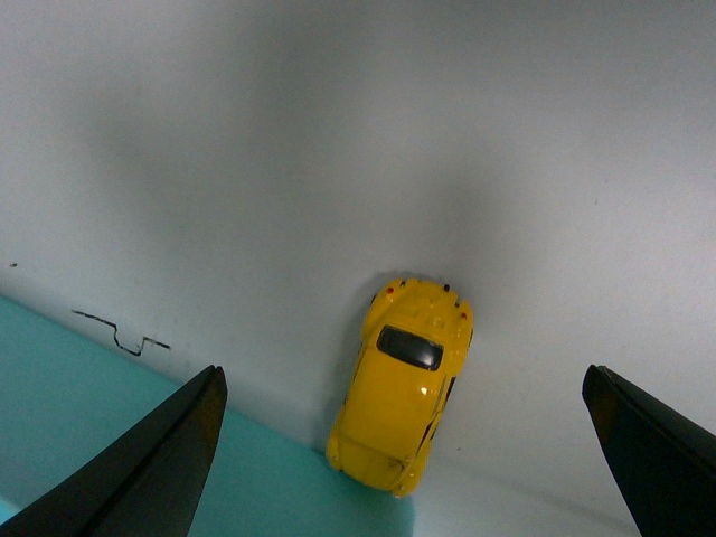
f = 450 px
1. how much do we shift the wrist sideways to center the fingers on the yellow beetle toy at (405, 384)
Right 0.9 centimeters.
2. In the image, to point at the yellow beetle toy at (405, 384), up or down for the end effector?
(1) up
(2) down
2
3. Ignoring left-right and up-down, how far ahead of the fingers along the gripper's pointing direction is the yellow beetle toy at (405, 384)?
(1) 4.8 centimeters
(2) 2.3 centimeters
1
